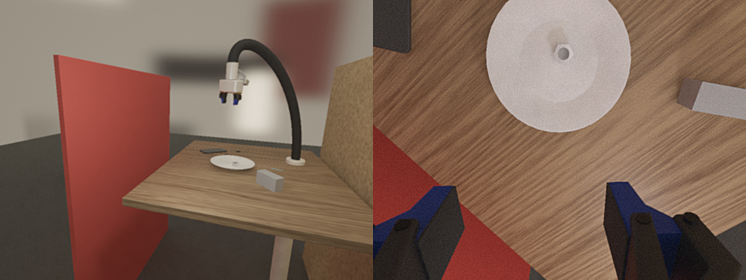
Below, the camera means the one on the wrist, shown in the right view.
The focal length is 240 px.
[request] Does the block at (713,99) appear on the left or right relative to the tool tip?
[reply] right
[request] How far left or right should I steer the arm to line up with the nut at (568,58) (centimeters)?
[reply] 3.1 to the right
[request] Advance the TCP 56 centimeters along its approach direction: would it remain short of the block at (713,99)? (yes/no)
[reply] no
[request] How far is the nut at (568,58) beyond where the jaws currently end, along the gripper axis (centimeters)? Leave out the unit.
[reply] 27.9
